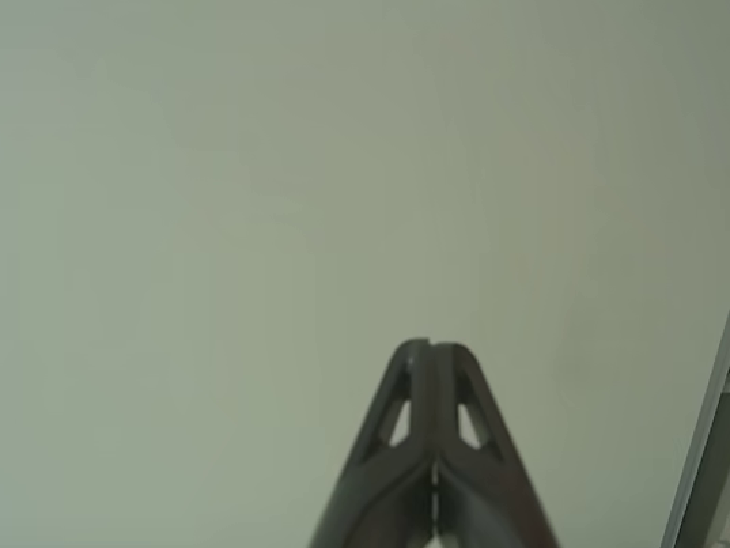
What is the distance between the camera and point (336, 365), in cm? 72.5 cm
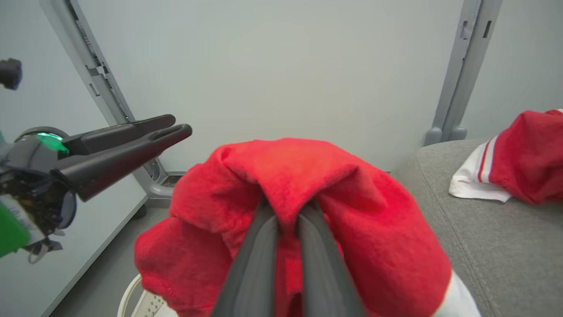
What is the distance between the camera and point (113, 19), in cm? 55.3 cm
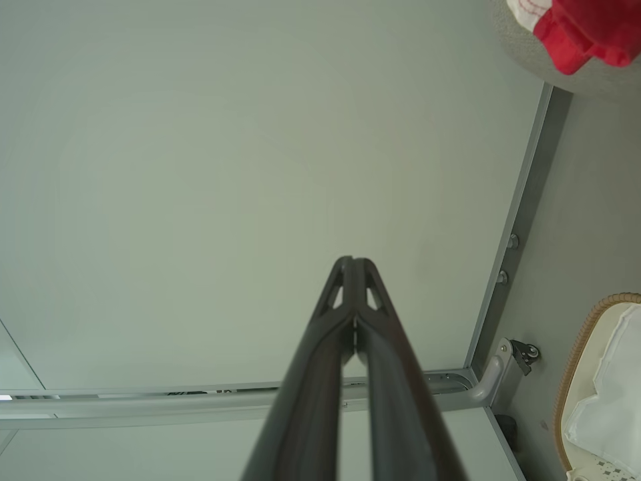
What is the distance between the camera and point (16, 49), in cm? 51.4 cm
